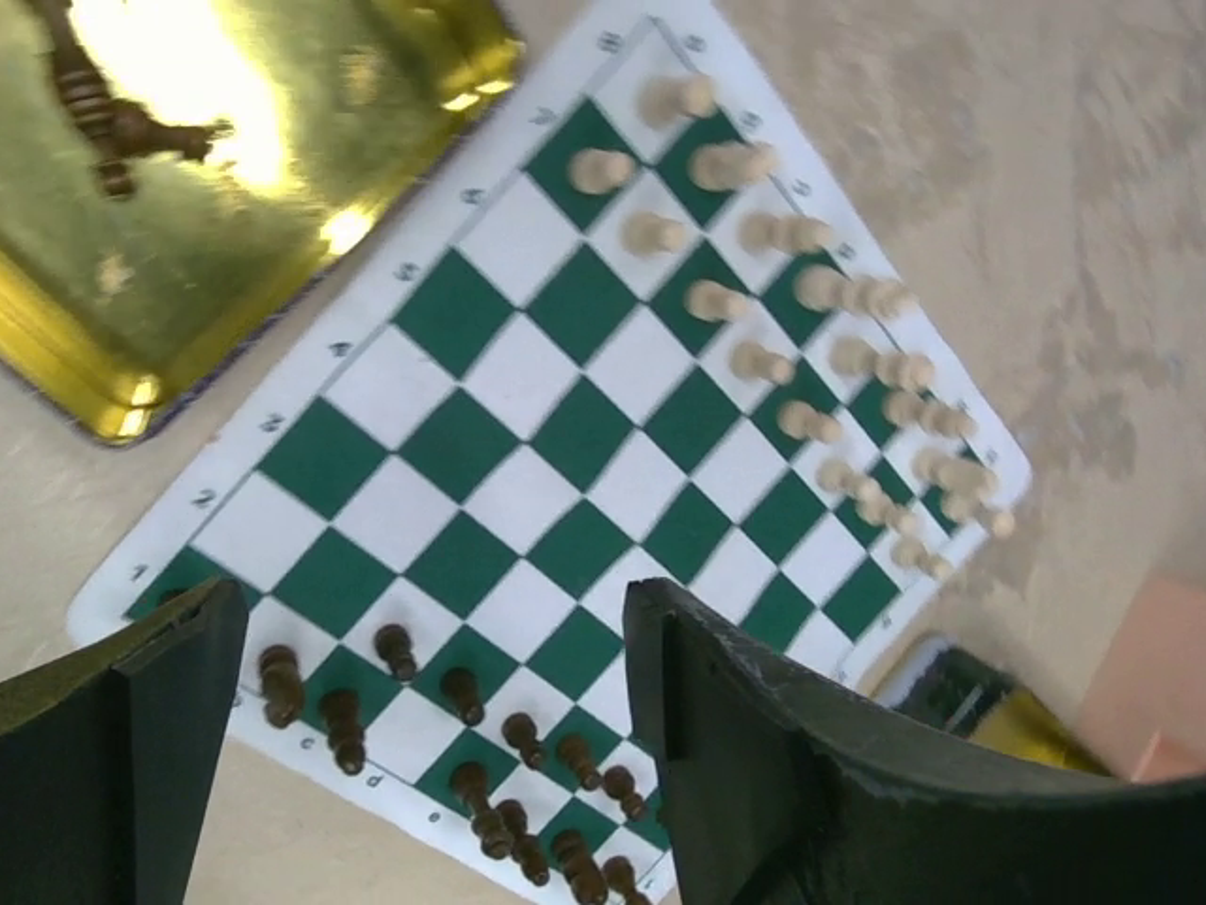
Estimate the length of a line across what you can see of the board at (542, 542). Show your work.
Physical size: about 33.4 cm
Edge pixels: (323, 785), (848, 206)
Size in pixels = sqrt((848 - 323)^2 + (785 - 206)^2) = 782 px
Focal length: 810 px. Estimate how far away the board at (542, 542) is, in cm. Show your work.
Depth = focal length * physical size / size in pixels = 810 * 33.4 / 782 = 34.6 cm
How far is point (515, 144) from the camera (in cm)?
29.4
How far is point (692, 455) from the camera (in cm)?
35.5
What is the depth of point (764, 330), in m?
0.35
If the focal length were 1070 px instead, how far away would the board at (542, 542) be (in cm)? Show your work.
Depth = focal length * physical size / size in pixels = 1070 * 33.4 / 782 = 45.7 cm
